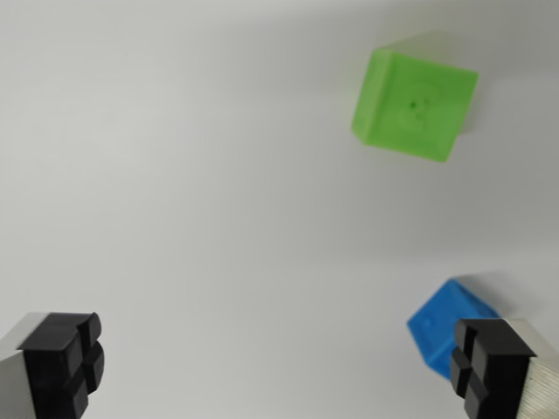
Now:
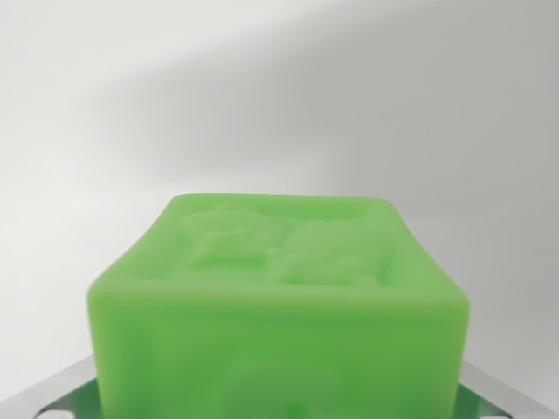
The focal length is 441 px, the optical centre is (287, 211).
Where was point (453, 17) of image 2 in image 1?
[521, 0]
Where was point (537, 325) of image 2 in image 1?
[522, 195]
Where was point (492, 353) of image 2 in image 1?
[493, 208]
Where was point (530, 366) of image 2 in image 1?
[512, 221]
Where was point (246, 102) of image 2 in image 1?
[395, 23]
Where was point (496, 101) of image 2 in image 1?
[532, 53]
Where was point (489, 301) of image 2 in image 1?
[499, 175]
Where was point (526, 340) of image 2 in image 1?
[514, 204]
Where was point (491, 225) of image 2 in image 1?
[512, 127]
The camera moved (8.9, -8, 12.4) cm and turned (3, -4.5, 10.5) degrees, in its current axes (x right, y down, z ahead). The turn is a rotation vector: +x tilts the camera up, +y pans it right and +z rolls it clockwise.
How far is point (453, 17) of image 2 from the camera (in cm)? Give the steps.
In image 1: (521, 0)
Lens distortion: small
Without the rotation = (521, 0) rotated by (-3, 4.5, -10.5) degrees = (518, -23)
Shift in x = 518 - 453 = 65 px
Pixels from centre = 518 - 287 = 231 px
Depth = (focal length × move right - pixels from centre × move ahead) / shift = (441 × 8.9 - 231 × 12.4) / 65 = (3924.9 - 2864.4) / 65 = 1060.5 / 65 = 16.3 cm
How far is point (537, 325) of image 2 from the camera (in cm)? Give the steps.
In image 1: (522, 195)
Lens distortion: small
Without the rotation = (522, 195) rotated by (-3, 4.5, -10.5) degrees = (562, 170)
Shift in y = 170 - 325 = -155 px
Pixels from centre = 170 - 211 = -41 px
Depth = (focal length × move down - pixels from centre × move ahead) / shift = (441 × (-8) - (-41) × 12.4) / (-155) = (-3528 - (-508.4)) / (-155) = -3019.6 / (-155) = 19.5 cm
